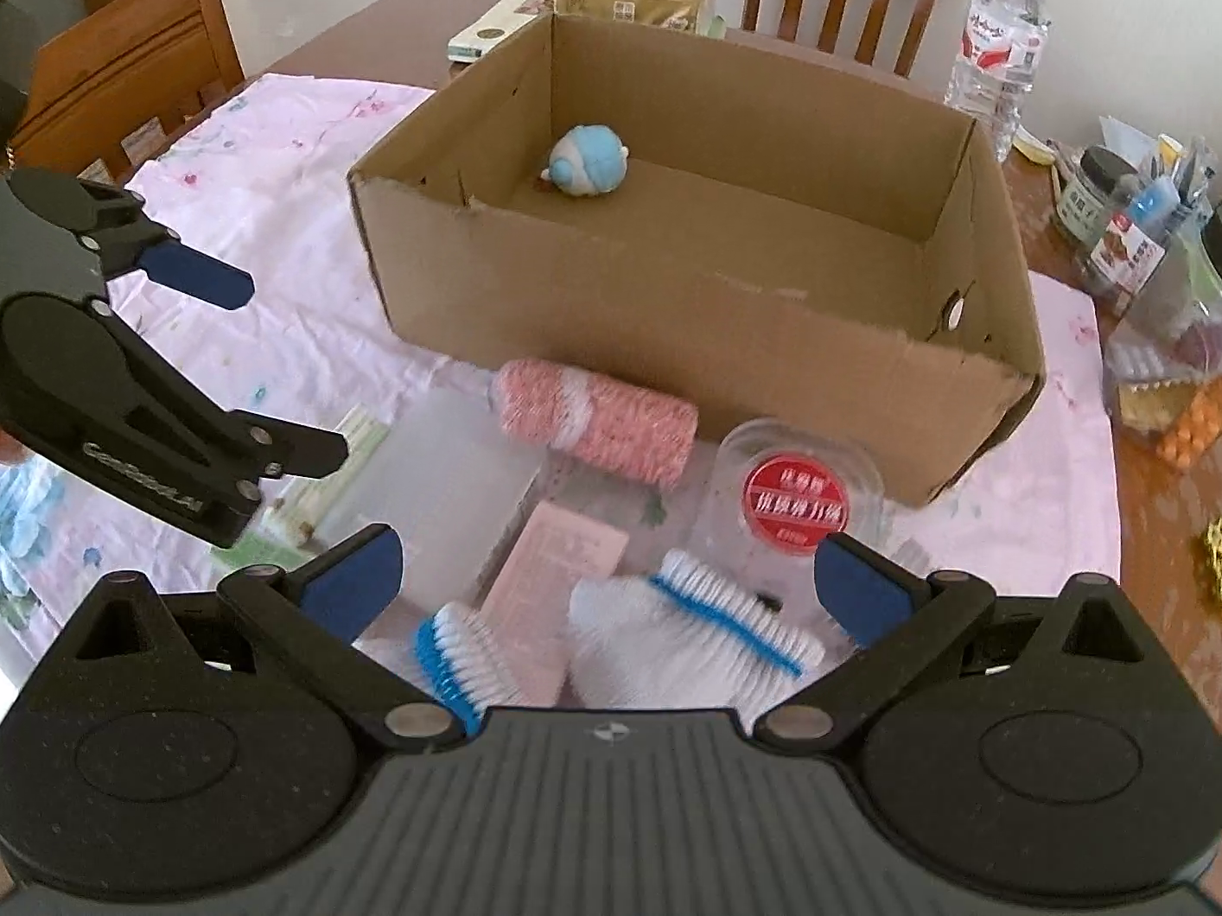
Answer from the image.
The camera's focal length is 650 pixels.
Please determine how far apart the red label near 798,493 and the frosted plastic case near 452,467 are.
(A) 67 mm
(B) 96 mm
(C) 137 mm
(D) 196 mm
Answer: C
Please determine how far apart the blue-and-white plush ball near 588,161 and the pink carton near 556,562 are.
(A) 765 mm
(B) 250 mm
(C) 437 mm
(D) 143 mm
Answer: B
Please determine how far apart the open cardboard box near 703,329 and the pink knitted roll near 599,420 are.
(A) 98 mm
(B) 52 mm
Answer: B
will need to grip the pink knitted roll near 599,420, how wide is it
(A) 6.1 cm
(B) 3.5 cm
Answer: B
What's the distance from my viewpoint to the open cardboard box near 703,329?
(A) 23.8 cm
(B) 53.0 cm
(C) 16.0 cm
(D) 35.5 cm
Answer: A
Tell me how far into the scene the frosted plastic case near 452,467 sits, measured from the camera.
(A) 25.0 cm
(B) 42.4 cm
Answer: A
